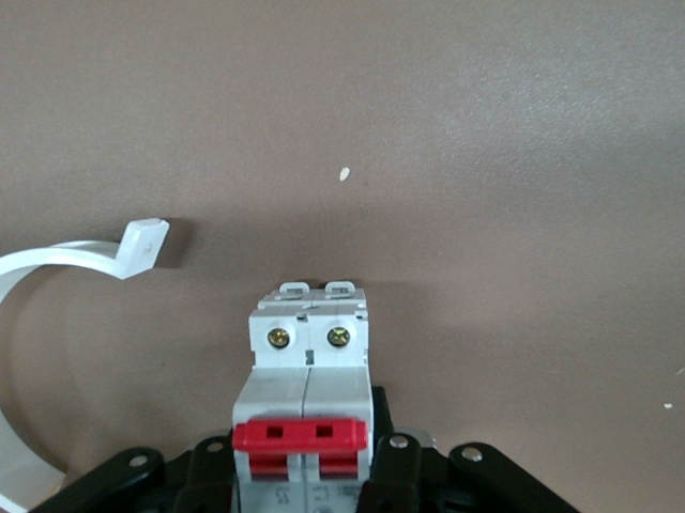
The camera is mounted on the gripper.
please estimate depth for the spot at (551,314)
Roughly 16.0 cm.
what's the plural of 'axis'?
Axes
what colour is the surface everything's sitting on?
The surface is a greyish brown.
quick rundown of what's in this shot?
A two-pole circuit breaker sits at the black gripper fingers over a plain brownish surface, with a curved white plastic piece at the left edge and a few small white specks around.
Can you tell how far the spot at (106,242) is from the camera?
Roughly 16.5 cm.
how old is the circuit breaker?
I can't tell its age from a photo.
Find the distance between the breaker at (308,369) and the camera.
Roughly 12.4 cm.
